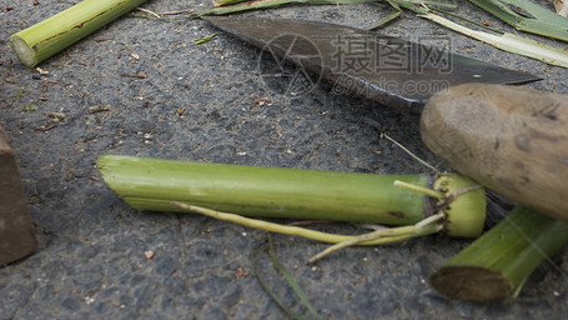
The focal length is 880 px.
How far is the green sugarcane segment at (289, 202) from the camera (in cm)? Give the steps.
Edges: (107, 184), (485, 207)
True size ≈ 21.1 cm
Apparent size = sqrt((485 - 107)^2 + (207 - 184)^2) = 379 px
Depth = focal length * true size / apparent size = 880 * 21.1 / 379 = 49.0 cm
